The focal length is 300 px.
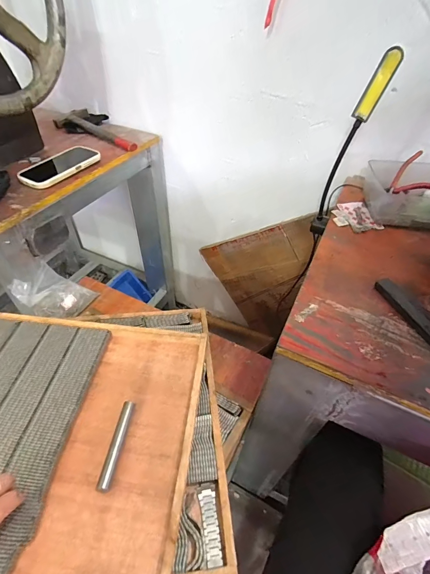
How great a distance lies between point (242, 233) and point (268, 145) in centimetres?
26.8

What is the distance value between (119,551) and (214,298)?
0.93m

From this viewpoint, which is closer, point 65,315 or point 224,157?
point 65,315

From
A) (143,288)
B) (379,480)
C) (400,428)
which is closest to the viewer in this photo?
(400,428)

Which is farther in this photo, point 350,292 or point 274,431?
point 274,431

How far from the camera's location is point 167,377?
491 mm

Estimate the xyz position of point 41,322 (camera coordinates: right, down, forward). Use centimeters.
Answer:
(-30.7, 6.3, 53.7)

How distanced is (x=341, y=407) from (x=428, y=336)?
0.14 m

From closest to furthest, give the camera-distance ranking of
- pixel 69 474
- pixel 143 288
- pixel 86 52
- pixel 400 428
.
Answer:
pixel 400 428, pixel 69 474, pixel 86 52, pixel 143 288

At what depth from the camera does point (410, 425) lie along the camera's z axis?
13.54 inches

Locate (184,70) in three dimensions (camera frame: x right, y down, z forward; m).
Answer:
(-0.072, -0.510, 0.713)

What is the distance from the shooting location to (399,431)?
35.9cm

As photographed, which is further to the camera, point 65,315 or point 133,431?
point 65,315

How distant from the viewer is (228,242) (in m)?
0.96

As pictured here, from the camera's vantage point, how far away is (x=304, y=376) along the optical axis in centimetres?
37.4

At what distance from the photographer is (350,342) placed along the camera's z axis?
368 mm

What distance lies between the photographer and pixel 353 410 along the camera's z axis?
1.218 feet

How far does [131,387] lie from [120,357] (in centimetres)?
5.9

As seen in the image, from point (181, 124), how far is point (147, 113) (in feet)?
0.36

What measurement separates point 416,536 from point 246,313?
842 millimetres

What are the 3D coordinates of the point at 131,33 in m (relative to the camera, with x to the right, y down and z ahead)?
(-0.198, -0.600, 0.717)

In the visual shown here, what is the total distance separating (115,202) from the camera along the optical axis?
1.06 metres

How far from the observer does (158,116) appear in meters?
0.82
